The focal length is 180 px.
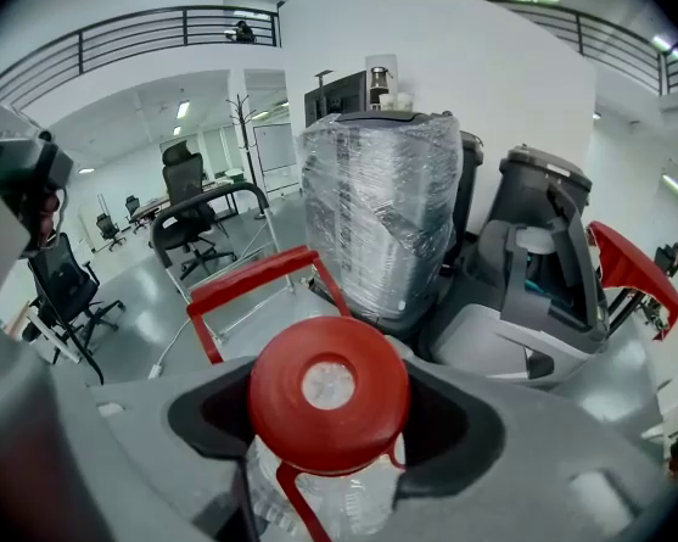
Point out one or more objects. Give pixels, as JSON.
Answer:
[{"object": "red cap", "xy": [326, 395]}, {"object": "red carry handle", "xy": [256, 278]}]

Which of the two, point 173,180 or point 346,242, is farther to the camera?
point 173,180

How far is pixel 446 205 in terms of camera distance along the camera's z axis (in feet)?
2.06

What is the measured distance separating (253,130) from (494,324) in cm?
389.2

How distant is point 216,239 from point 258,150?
2.02 meters

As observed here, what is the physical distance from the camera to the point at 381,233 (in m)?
0.66

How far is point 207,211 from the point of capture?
137.9 cm

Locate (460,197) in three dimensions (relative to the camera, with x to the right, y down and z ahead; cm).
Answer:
(84.0, -49.9, 109.6)

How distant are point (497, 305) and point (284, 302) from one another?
986 mm

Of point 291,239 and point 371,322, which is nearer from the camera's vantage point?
point 371,322

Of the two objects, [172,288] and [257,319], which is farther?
[172,288]

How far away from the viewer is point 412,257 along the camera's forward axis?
0.67 meters

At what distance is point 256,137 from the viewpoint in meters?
2.79

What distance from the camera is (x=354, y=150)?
1.832 feet

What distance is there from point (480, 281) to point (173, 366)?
5.364 feet

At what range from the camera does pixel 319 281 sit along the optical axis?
1118mm

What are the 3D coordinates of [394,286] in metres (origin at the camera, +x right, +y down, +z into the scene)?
(0.235, 0.067, 0.757)

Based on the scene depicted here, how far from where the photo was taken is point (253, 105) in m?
4.37
